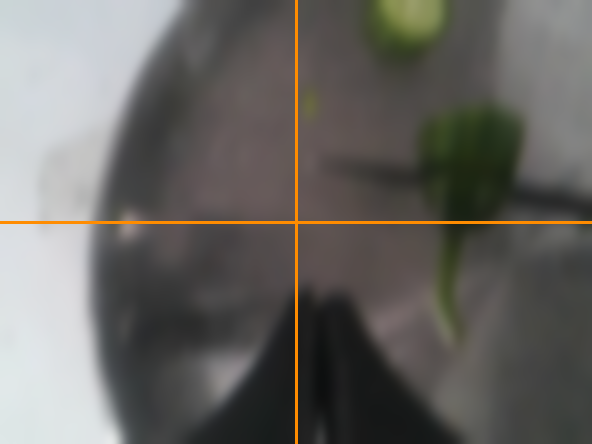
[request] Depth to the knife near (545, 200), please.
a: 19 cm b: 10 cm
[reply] a
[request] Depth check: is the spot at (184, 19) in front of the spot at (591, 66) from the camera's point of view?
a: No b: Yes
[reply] b
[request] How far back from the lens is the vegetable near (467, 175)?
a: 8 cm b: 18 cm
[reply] b
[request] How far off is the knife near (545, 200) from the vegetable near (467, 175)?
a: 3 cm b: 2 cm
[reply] a
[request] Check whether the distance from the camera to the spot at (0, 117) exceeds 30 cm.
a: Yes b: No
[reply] b
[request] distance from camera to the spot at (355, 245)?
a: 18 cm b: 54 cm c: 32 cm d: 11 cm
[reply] a
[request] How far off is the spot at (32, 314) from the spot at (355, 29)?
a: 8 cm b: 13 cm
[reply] b
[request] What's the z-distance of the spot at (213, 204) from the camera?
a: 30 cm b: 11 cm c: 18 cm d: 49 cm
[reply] c
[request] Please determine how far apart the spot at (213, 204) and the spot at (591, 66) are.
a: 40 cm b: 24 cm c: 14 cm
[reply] c
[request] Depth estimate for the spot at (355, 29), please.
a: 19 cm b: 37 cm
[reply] a
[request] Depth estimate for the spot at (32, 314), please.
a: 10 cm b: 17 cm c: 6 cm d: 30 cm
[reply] b
